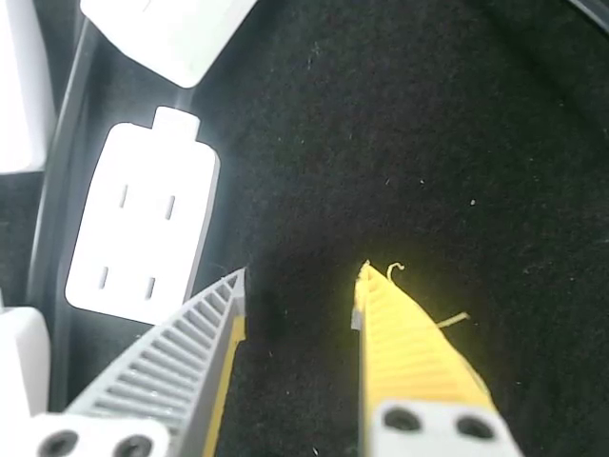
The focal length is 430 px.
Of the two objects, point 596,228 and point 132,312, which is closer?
point 132,312

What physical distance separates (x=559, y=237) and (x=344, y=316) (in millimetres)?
74

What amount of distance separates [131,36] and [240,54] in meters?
0.036

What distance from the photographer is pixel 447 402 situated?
79 mm

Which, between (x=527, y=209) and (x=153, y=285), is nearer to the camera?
(x=153, y=285)

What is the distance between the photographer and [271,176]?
0.435 ft

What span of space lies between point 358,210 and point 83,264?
7.9 cm

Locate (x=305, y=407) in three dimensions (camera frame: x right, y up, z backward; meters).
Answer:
(0.004, -0.058, -0.137)

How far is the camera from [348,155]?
0.134 m

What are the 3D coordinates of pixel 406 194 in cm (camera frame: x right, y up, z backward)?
(3.5, 0.9, -13.6)

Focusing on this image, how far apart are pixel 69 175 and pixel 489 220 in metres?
0.125

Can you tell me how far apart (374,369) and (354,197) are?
2.36 inches

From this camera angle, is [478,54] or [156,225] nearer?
[156,225]

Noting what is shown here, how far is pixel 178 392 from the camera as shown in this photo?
0.082 meters

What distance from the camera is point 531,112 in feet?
0.448

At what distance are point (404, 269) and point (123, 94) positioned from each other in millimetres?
98

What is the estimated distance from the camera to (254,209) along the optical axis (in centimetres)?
13.3

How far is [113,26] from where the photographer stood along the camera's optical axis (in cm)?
10.1

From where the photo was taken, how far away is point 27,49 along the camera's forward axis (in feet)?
0.353

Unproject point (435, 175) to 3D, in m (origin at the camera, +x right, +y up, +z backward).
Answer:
(0.044, 0.015, -0.136)

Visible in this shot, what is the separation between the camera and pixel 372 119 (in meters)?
0.134
